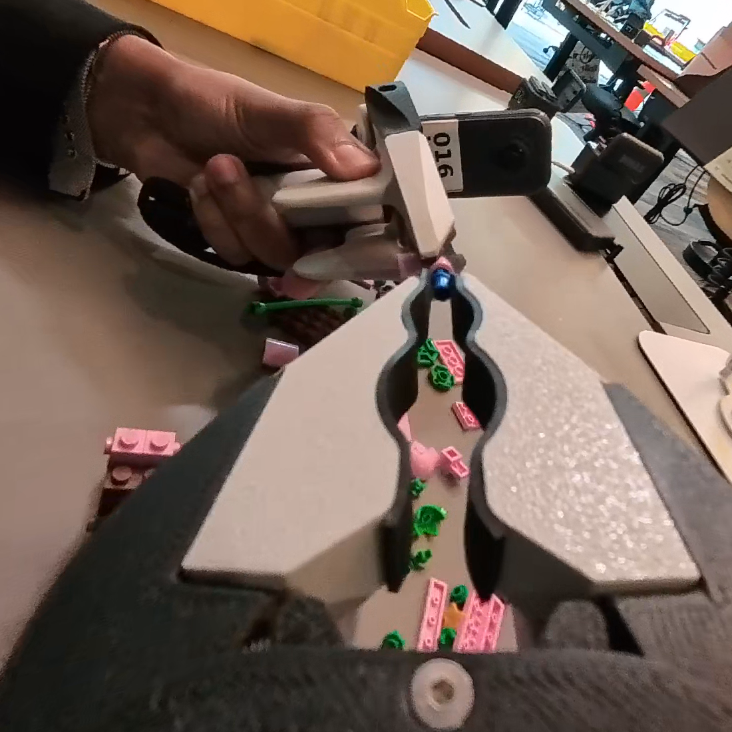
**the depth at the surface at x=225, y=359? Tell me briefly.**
The camera is 26.1 centimetres from the surface at x=225, y=359.

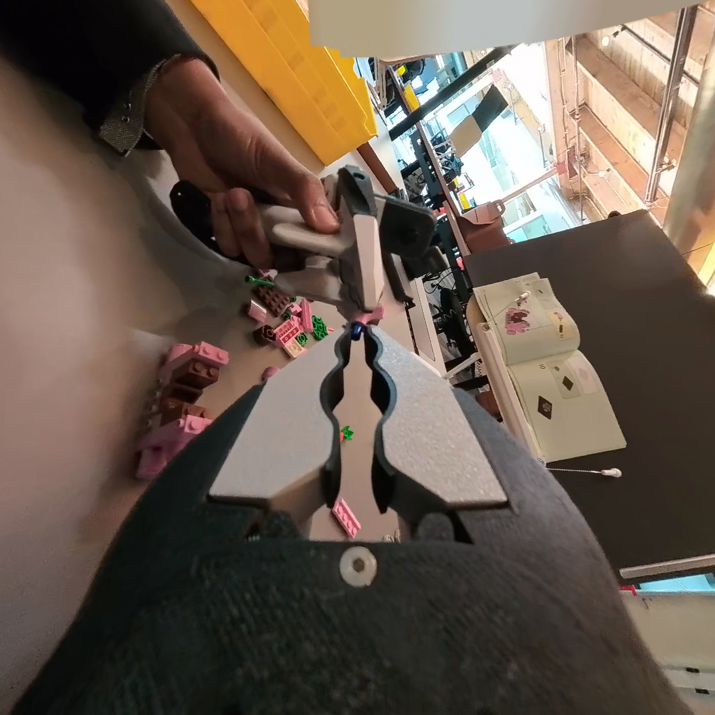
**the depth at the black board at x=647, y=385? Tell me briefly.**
The camera is 39.4 centimetres from the black board at x=647, y=385.

